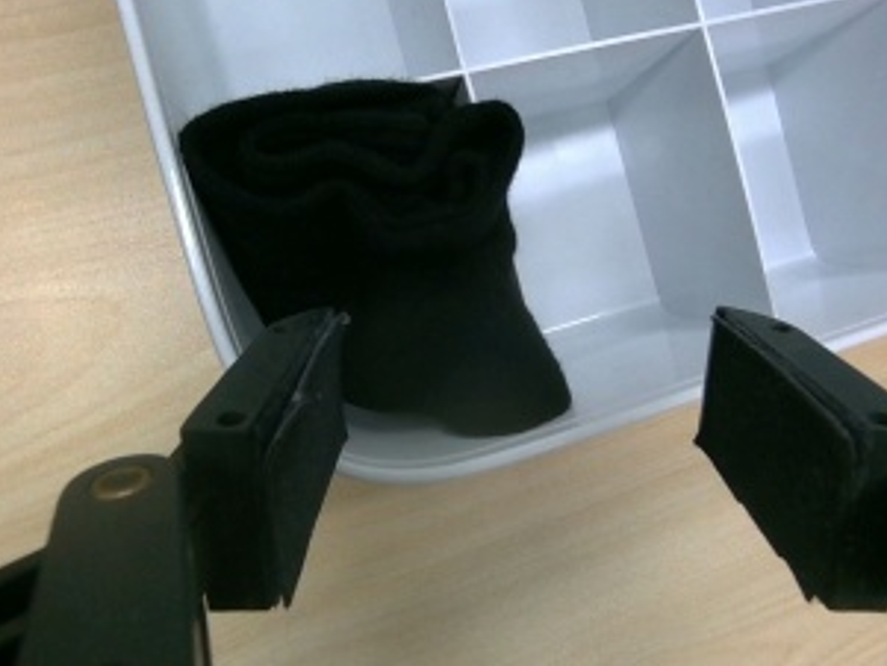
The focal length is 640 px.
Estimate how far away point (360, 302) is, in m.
0.131
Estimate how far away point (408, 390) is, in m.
0.134
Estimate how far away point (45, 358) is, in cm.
17.5
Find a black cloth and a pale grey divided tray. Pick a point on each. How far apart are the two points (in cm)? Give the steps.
Black cloth: at (352, 172), depth ≈ 12.2 cm
Pale grey divided tray: at (805, 160), depth ≈ 21.8 cm
Gap in the image plane ≈ 14.2 cm
Depth gap = 21.8 − 12.2 = 9.6 cm
Straight-line distance = √(gap in the image plane² + depth gap²) = √(14.2² + 9.6²) = 17.1 cm
